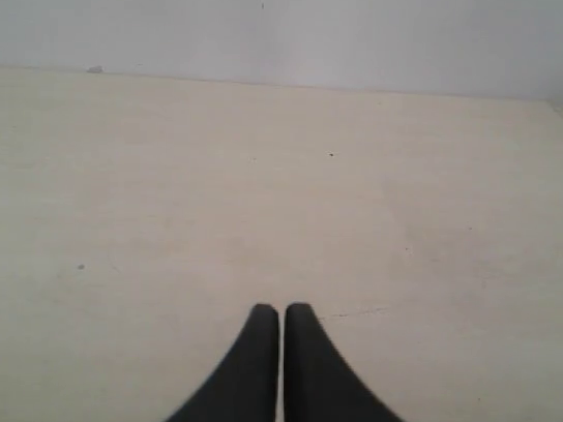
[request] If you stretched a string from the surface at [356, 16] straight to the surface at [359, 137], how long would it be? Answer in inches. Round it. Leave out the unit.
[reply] 6
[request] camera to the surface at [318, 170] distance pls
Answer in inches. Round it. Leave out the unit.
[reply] 20
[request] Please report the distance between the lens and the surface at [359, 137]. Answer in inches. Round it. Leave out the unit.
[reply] 22
